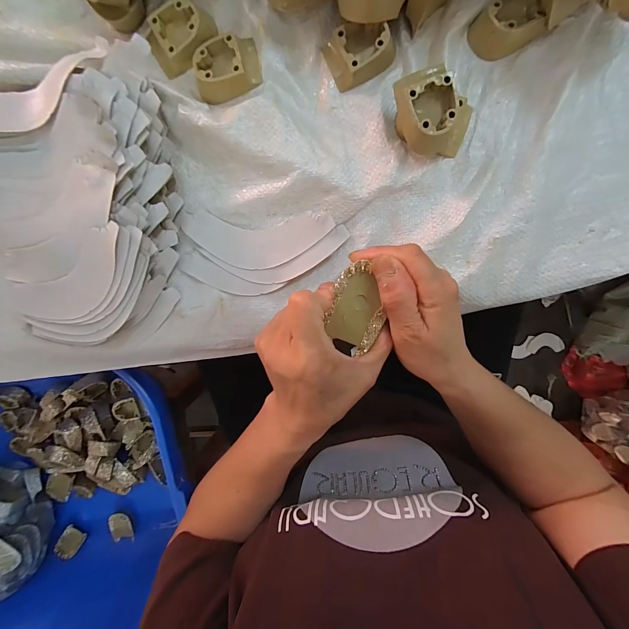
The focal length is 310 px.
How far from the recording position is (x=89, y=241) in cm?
23.6

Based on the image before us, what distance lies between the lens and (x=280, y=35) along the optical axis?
0.259 m

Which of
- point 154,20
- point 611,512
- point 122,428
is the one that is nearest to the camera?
point 611,512

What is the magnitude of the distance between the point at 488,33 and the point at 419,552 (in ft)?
1.263

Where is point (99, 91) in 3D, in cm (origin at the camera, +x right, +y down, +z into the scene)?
(-16.1, -16.7, 23.0)

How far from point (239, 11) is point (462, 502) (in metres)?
0.429

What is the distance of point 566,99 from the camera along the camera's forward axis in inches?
9.68

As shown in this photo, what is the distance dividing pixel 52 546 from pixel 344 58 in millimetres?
886

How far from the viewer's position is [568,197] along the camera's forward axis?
0.260 metres

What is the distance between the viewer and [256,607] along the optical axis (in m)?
0.192

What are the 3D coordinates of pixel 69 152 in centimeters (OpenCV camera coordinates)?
(-18.9, -12.5, 23.7)

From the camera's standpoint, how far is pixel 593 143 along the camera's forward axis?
251 mm

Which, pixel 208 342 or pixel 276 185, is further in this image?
pixel 208 342

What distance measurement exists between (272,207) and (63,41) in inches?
8.70

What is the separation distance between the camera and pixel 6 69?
240 mm

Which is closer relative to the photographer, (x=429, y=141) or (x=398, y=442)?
(x=429, y=141)

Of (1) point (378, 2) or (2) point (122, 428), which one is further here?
(2) point (122, 428)

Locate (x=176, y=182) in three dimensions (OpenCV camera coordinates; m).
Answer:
(-0.123, -0.117, 0.274)

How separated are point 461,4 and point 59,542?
0.964 m

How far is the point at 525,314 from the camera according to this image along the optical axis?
3.189 ft

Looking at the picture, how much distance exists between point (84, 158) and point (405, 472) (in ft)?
1.216

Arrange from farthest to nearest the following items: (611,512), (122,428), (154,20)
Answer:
(122,428) > (154,20) > (611,512)

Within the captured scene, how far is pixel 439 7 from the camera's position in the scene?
0.255 meters
